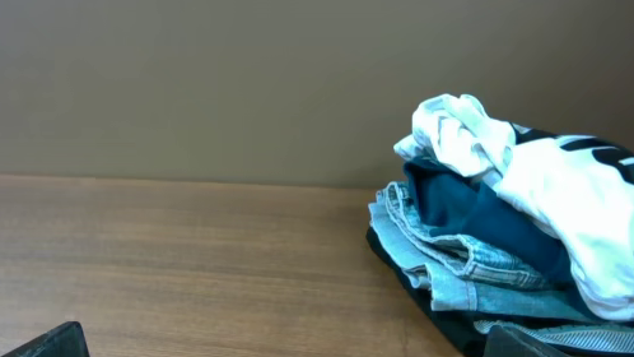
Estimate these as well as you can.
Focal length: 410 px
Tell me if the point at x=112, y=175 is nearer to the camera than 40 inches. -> Yes.
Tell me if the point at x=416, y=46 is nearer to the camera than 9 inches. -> No.
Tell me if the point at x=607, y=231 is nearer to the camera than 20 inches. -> Yes.
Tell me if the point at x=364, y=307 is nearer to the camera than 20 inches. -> Yes.
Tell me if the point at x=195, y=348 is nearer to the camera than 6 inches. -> No.
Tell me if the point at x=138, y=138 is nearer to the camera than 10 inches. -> No.
